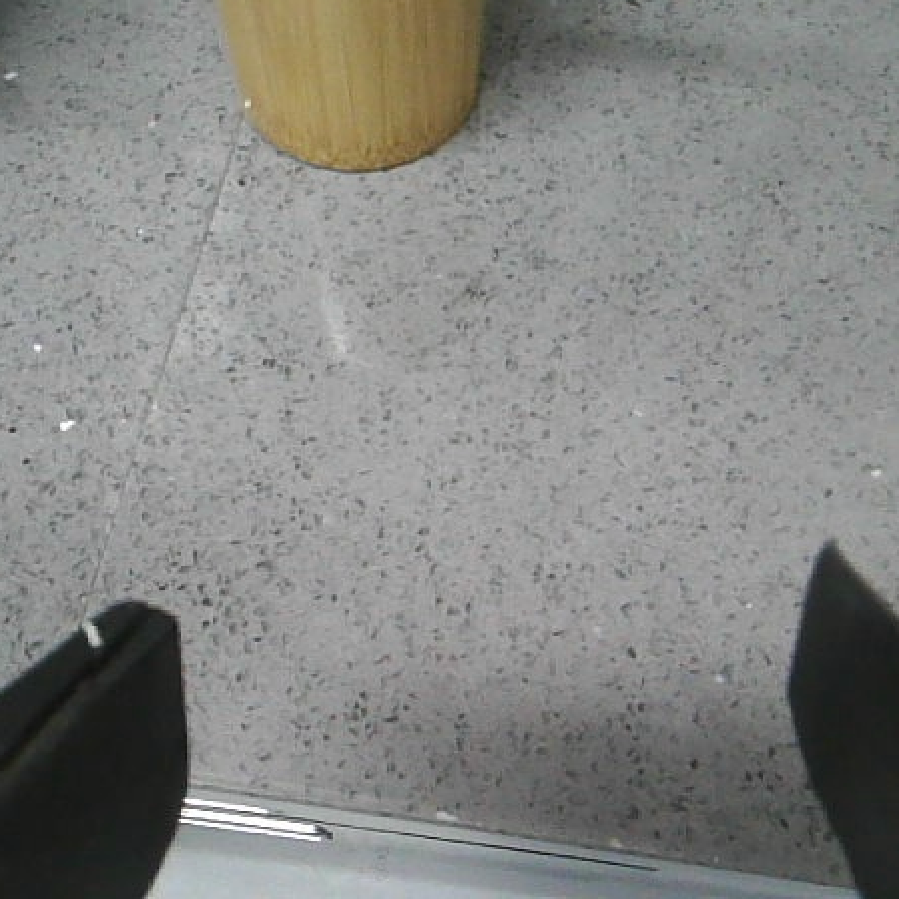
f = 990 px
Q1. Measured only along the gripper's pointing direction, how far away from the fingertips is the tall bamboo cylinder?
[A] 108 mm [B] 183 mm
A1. [B] 183 mm

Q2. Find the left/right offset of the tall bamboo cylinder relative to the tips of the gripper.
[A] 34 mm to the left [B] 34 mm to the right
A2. [A] 34 mm to the left

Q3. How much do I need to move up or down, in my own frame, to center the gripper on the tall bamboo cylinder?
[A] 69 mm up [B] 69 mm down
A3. [A] 69 mm up

